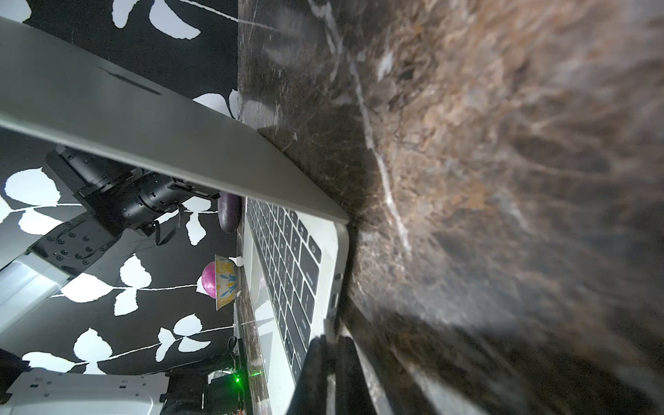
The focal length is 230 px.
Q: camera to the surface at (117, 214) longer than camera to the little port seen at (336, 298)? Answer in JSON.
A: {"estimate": true}
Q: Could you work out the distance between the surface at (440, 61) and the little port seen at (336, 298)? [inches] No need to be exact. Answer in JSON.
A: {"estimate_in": 4}
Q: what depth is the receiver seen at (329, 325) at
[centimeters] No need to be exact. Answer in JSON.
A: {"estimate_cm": 11}
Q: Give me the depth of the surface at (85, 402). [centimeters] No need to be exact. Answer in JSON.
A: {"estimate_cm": 36}
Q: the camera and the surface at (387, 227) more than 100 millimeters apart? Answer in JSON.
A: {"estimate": false}
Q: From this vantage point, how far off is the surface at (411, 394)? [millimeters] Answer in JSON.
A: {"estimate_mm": 75}
